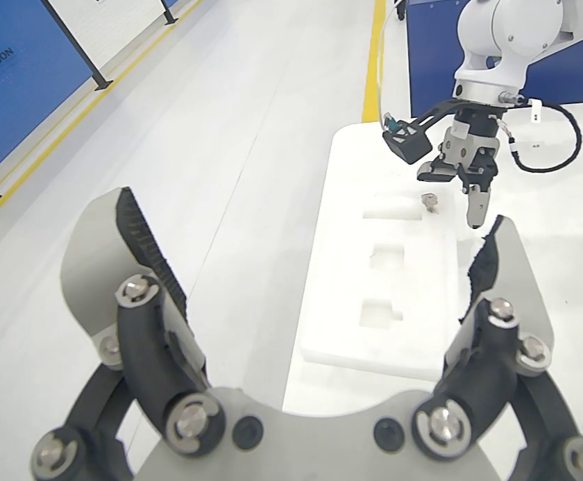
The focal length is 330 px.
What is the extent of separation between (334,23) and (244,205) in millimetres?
1935

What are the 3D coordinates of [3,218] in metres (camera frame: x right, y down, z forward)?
(-1.793, -0.135, 2.129)

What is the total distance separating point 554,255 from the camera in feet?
1.466

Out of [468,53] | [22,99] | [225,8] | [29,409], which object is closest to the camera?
[468,53]

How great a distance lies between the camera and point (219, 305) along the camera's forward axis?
130.6 centimetres

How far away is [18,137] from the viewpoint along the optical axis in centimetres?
246.8

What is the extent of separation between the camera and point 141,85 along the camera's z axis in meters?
2.805

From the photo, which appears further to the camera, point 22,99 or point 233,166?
point 22,99

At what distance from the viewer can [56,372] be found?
52.31 inches

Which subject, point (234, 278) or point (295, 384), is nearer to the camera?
point (295, 384)

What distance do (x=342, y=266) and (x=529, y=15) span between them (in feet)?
1.256

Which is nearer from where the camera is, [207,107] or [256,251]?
[256,251]

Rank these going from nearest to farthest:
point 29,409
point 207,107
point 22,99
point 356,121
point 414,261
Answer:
point 414,261, point 29,409, point 356,121, point 207,107, point 22,99

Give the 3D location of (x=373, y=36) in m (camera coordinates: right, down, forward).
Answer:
(0.595, -1.488, 2.220)

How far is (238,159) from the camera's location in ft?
5.905

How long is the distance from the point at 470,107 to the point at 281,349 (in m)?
0.967

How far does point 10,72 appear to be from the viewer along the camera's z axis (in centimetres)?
234.9

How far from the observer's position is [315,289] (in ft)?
1.611

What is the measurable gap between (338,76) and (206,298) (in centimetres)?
157.6

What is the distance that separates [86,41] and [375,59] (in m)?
2.639

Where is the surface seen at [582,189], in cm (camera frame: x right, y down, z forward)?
(48.0, -8.1, 49.0)

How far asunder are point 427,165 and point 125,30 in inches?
155.19

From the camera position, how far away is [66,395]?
1.260m
